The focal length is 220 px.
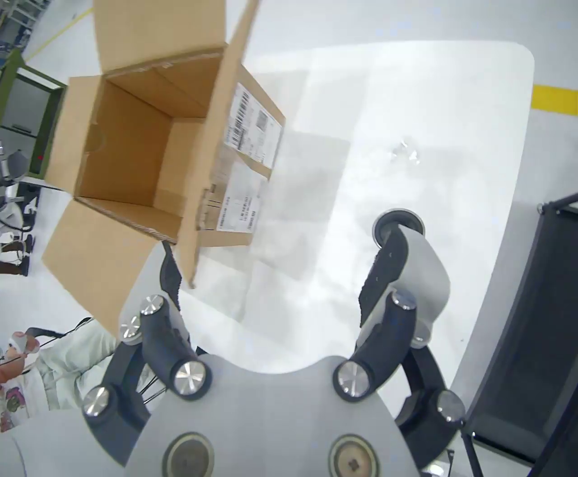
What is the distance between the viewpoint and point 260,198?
0.373m

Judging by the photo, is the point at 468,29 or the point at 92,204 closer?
the point at 468,29

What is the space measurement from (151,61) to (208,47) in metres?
0.120

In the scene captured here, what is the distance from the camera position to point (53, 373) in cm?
68.2

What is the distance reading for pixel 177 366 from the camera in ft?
0.197

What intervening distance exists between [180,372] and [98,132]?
1.647 ft

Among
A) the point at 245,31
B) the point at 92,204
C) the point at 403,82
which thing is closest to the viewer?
the point at 245,31

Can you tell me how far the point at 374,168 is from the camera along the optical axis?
12.23 inches

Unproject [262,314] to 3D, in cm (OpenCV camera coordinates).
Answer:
(-3.4, 14.9, 37.7)

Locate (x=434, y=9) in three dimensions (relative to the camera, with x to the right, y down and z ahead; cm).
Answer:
(23.6, -33.6, 28.6)

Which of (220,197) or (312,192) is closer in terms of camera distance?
(220,197)

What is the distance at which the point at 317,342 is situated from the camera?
0.331 metres

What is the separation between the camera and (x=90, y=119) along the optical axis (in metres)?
0.369

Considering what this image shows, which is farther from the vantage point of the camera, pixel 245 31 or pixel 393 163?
pixel 393 163

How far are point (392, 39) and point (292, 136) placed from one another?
0.216 m

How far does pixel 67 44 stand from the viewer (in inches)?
96.31

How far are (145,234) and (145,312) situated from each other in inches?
9.46

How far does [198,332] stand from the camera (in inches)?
17.31

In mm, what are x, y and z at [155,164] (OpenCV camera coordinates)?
(-291, -150, 492)

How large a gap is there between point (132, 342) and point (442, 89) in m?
0.418

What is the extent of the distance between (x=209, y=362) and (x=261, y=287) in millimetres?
327

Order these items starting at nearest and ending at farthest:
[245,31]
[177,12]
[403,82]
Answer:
[245,31] → [177,12] → [403,82]

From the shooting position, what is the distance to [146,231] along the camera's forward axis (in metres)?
0.288
